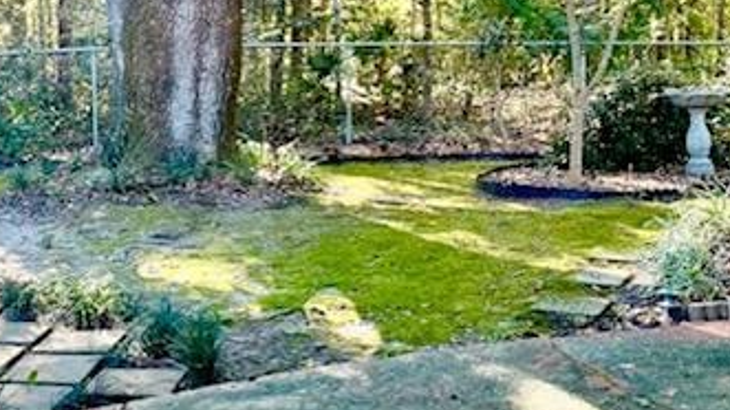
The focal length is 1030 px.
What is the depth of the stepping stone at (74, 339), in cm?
379.7
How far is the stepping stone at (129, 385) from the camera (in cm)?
342.0
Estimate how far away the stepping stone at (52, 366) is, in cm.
352.7
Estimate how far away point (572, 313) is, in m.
4.191
